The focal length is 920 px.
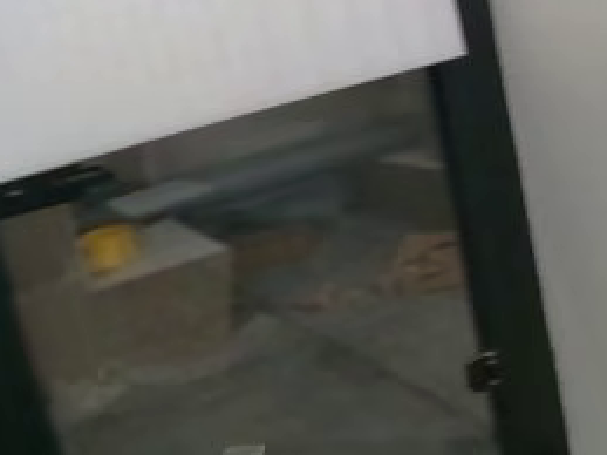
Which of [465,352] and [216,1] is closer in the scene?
[216,1]

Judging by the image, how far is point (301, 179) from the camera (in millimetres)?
1758

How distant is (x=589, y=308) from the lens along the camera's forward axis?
6.079 feet

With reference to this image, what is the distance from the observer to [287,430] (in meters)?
1.834

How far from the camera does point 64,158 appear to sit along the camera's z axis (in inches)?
62.21

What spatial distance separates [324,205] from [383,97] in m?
0.238

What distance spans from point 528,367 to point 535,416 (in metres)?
0.118

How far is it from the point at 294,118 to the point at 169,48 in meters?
0.266

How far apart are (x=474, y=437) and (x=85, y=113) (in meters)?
1.057

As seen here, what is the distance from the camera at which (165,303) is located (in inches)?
67.35

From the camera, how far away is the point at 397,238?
1.846m

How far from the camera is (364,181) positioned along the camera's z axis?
180.1 centimetres

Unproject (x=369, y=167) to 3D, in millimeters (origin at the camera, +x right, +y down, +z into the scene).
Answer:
(131, -117, 1798)

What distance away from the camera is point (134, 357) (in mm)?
1707

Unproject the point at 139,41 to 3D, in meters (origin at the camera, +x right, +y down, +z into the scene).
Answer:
(-0.277, -0.318, 1.593)

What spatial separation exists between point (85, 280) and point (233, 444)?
43.2 centimetres

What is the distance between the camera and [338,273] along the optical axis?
1818 millimetres

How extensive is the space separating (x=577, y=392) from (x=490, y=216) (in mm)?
443

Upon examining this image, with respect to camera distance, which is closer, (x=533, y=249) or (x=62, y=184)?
(x=62, y=184)

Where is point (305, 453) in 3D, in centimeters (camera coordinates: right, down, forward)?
(0.8, 45.2, 185.6)
